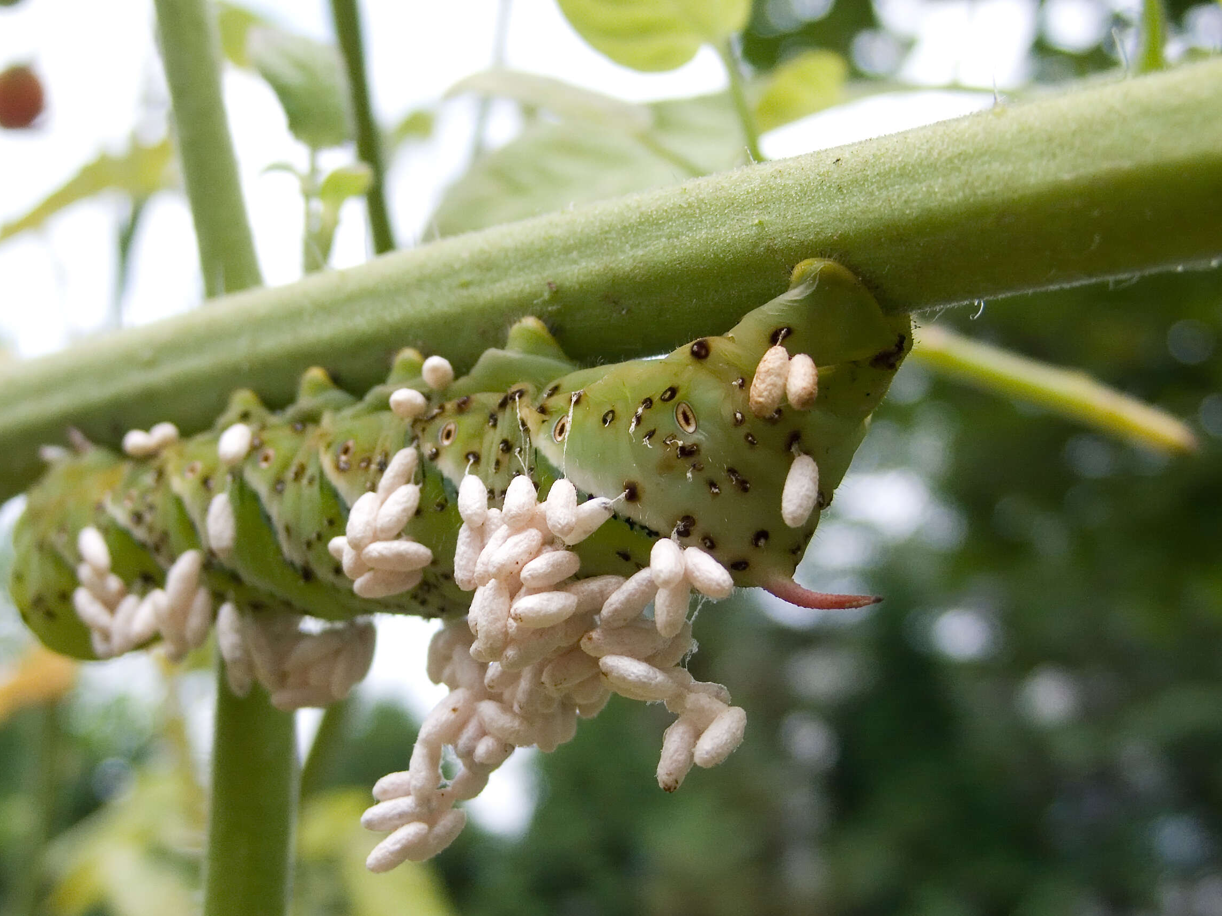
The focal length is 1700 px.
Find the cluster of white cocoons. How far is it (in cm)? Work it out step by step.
Pixel: (548, 658)
Edges: (368, 858), (673, 542)
Apparent span = sqrt((673 - 368)^2 + (858 - 542)^2) = 439 px
Real span ≈ 3.1 cm
Distance = focal length * real span / apparent span = 1700 * 3.1 / 439 = 12.0 cm
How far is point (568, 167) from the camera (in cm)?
17.7
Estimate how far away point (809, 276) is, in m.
0.11
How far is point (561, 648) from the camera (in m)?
0.12
